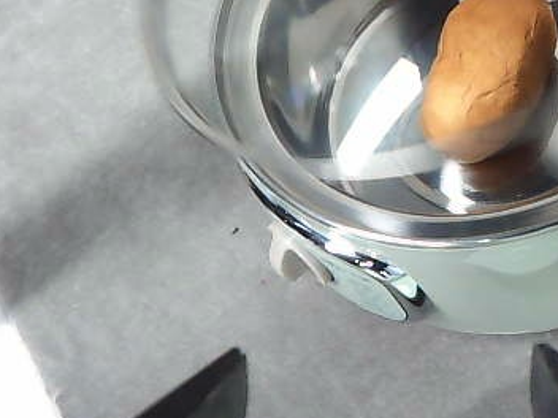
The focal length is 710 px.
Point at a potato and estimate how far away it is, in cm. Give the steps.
Position in the image: (490, 70)
Opposite edges: (436, 56), (544, 88)
Apparent span = sqrt((544 - 436)**2 + (88 - 56)**2) = 113 px
Real span ~ 5.5 cm
Distance = focal length * real span / apparent span = 710 * 5.5 / 113 = 34.6 cm
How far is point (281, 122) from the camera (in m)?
0.336
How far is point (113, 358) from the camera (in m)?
0.440
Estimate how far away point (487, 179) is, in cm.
37.7
